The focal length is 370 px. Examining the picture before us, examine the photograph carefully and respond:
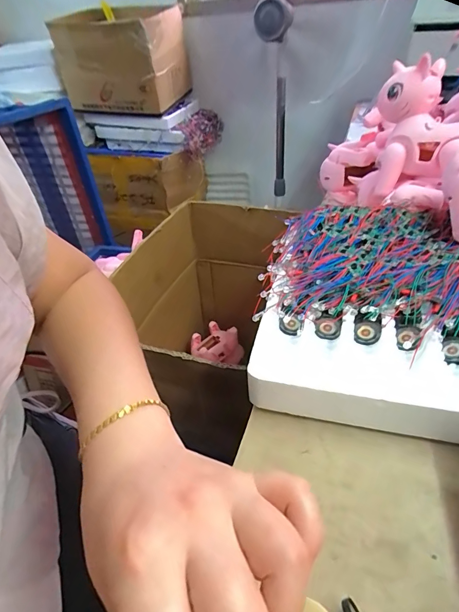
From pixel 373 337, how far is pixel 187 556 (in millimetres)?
257

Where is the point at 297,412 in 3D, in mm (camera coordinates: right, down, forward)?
(52, 82, 282)

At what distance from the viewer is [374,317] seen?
0.325 metres

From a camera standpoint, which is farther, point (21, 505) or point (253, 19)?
point (253, 19)

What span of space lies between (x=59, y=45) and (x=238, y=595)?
1562mm

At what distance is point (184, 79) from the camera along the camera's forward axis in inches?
54.12

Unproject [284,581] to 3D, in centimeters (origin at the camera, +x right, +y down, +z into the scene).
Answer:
(1.8, 8.8, 11.6)

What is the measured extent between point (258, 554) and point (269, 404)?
166 mm

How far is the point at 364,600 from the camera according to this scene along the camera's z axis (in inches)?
7.80

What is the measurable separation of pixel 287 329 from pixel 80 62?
131.6cm

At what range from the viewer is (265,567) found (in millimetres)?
120

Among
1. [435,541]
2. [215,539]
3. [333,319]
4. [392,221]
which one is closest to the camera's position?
[215,539]

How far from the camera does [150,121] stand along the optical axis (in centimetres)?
134.6

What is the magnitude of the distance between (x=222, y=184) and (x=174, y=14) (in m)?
0.631

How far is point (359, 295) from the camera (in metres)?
0.332

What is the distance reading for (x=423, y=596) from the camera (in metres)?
0.198

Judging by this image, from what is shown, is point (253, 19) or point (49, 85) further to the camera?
point (49, 85)

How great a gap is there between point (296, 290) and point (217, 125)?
4.443 ft

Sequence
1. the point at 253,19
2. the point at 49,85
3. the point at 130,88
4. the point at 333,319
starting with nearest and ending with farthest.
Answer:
the point at 333,319 < the point at 253,19 < the point at 130,88 < the point at 49,85

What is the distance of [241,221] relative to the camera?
29.57 inches

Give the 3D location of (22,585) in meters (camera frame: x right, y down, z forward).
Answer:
(-0.120, 0.162, 0.212)

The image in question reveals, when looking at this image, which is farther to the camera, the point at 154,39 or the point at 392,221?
the point at 154,39

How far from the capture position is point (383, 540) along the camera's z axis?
8.67 inches
